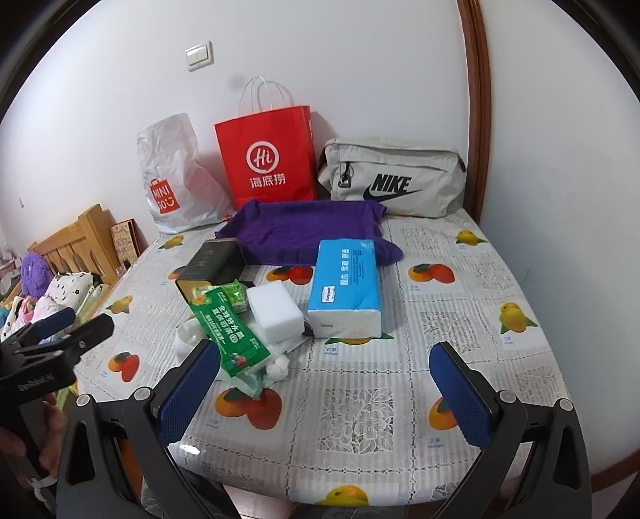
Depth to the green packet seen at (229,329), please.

27.7 cm.

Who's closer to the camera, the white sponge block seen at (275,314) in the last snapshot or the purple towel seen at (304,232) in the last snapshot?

The white sponge block is closer.

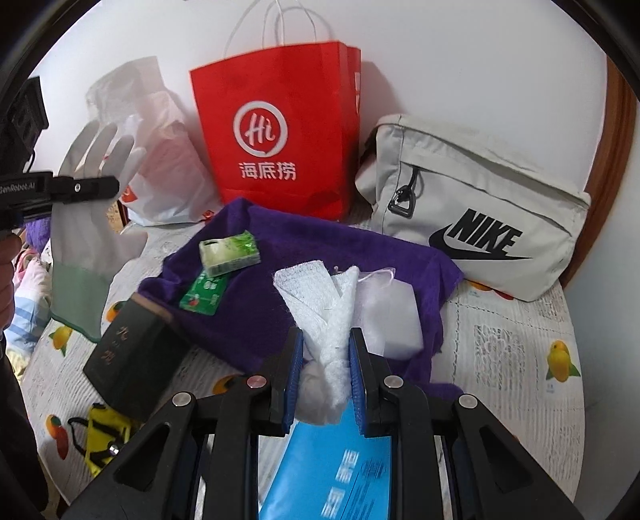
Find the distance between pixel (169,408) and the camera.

About 5.6 cm.

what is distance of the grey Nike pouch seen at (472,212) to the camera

About 24.2 cm from the camera.

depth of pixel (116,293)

Maybe 29.6 cm.

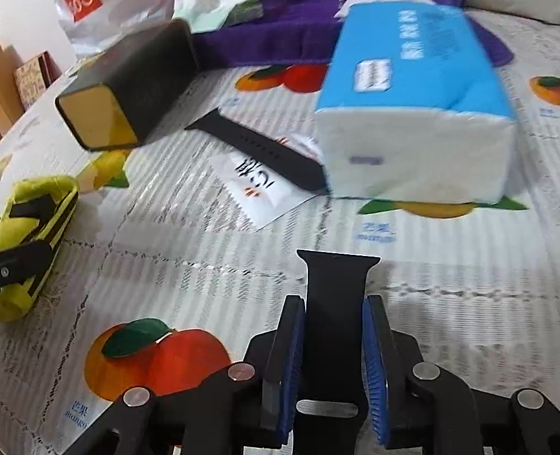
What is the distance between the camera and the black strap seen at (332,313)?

I'd estimate 12.2 cm.

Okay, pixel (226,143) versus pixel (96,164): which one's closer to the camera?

Pixel (226,143) is in front.

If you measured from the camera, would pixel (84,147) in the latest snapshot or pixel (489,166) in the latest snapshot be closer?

Pixel (489,166) in the latest snapshot is nearer the lens.

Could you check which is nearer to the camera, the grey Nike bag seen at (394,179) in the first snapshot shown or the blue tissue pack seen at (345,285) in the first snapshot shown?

Should be the blue tissue pack.

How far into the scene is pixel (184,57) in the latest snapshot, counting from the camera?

The camera is 28.2 cm from pixel (184,57) in the latest snapshot.

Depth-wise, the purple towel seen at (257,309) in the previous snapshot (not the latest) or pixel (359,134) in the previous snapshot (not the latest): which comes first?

The purple towel seen at (257,309) in the previous snapshot (not the latest) is in front.

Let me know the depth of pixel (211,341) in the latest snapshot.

The depth is 14.2 cm.

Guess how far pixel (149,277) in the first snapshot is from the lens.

It's 46.8 cm away.

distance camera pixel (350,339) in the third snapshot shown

Pixel (350,339) in the third snapshot shown sits about 11.5 cm away.

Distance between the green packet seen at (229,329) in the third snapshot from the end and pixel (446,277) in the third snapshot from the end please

I get 34.1 cm.

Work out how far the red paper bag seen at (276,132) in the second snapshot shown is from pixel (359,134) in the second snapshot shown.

They're about 14.7 cm apart.

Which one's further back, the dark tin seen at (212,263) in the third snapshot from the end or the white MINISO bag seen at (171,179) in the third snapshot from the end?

the white MINISO bag

